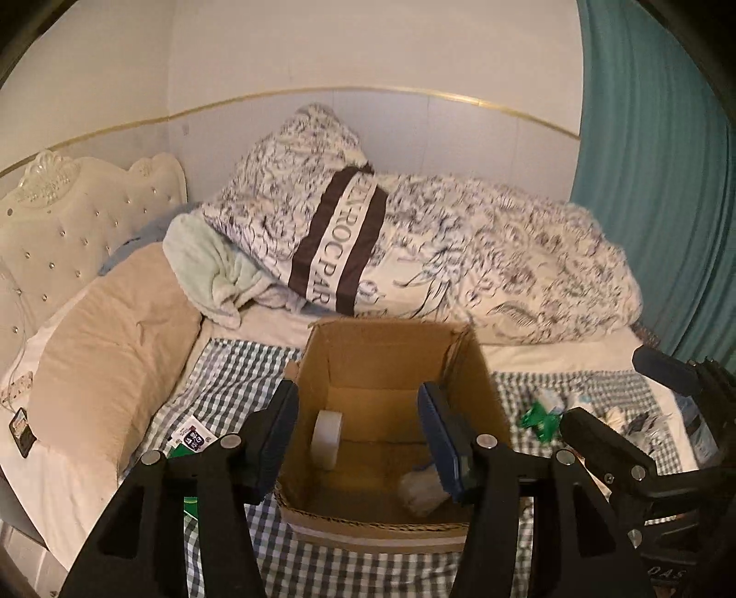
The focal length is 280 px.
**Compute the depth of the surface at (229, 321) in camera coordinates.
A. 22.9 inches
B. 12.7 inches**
A

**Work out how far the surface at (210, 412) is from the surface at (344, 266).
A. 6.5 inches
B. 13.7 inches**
B

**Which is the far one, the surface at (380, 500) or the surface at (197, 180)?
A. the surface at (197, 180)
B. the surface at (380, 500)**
A

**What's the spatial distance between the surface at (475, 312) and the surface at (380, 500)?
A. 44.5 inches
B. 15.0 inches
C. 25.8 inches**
B

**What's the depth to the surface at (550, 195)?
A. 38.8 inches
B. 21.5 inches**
A

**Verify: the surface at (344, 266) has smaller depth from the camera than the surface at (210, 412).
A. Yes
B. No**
B

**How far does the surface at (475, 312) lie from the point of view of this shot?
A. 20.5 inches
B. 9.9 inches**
A

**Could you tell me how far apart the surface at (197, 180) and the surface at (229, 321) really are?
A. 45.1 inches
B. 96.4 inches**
A

